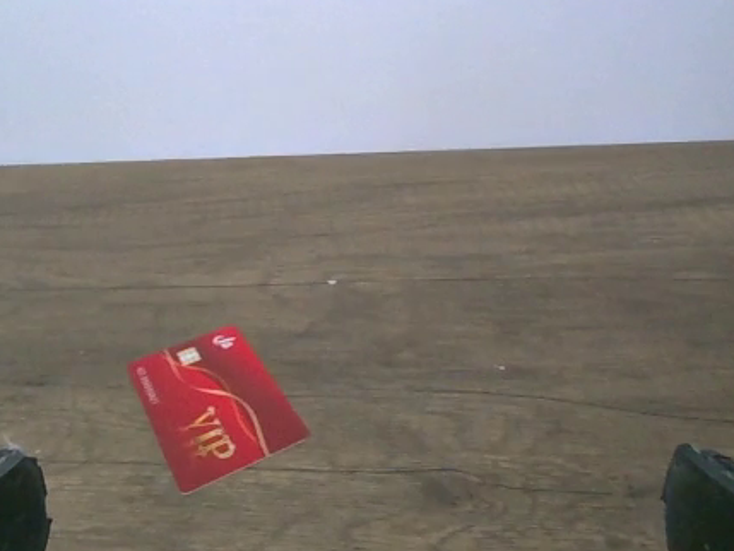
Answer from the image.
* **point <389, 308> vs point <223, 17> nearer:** point <389, 308>
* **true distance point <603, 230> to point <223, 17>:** 285 mm
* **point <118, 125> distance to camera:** 494 mm
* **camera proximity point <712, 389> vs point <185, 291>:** point <712, 389>
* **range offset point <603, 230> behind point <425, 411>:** 113 mm
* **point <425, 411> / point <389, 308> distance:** 72 mm
